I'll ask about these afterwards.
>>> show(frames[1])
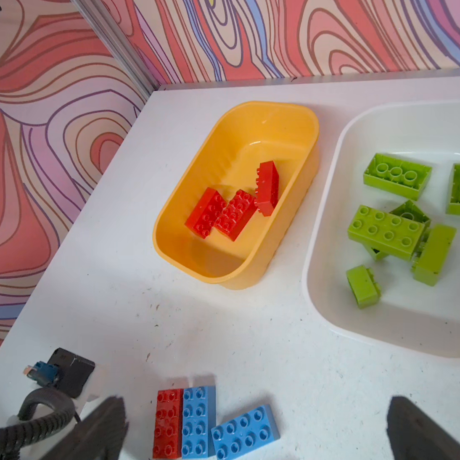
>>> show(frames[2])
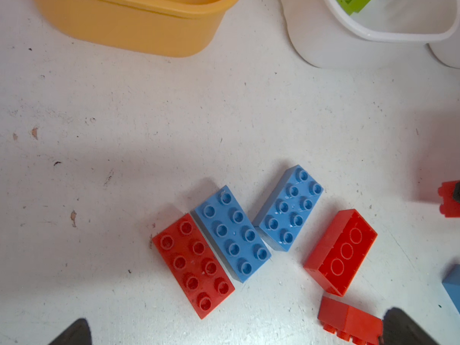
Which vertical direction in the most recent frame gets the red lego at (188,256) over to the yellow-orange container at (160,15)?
up

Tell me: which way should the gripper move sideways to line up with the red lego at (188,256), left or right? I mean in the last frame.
left

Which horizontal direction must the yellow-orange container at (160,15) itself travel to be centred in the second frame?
right

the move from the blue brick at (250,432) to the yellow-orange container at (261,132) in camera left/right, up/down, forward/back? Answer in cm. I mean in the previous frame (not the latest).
right: 1.5, up: 34.0, forward: 16.0

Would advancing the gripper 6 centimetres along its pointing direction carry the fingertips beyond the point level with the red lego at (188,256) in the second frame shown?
no

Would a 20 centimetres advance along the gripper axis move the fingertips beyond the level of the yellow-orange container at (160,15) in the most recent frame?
yes

